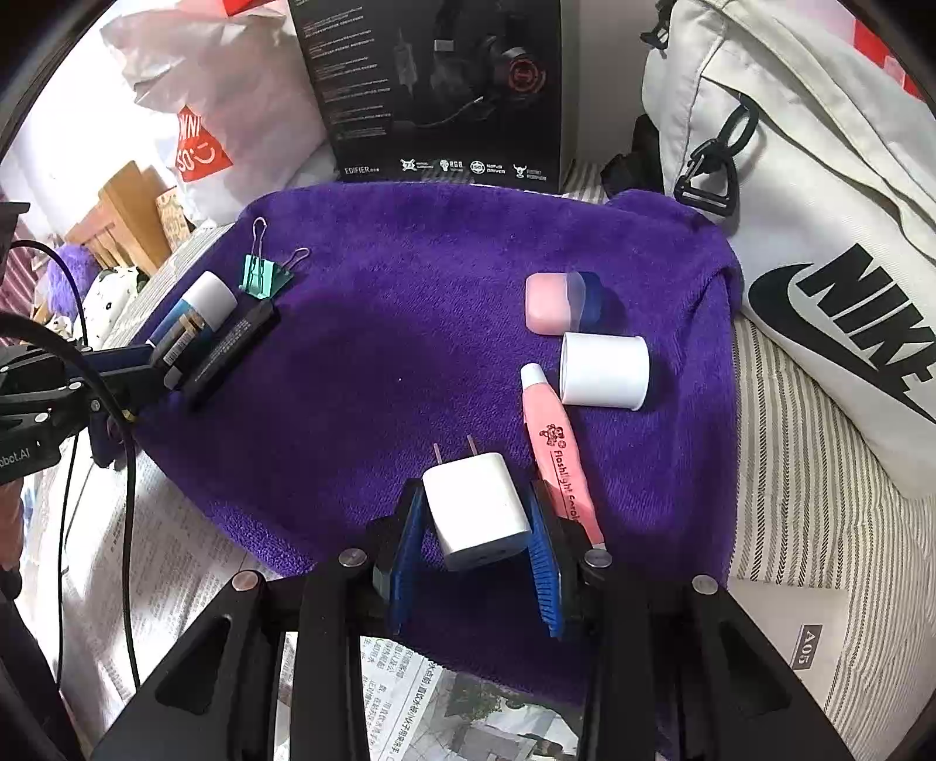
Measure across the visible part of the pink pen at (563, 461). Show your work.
True span ≈ 1.5 cm
Endpoints: (538, 469), (580, 457)
Apparent span = sqrt((580 - 538)^2 + (469 - 457)^2) = 44 px
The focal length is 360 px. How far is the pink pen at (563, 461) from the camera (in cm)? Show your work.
Distance = focal length * true span / apparent span = 360 * 1.5 / 44 = 12.3 cm
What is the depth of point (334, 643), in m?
0.051
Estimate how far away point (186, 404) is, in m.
0.165
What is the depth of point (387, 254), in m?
0.207
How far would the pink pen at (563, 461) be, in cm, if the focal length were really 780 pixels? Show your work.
Distance = focal length * true span / apparent span = 780 * 1.5 / 44 = 26.6 cm
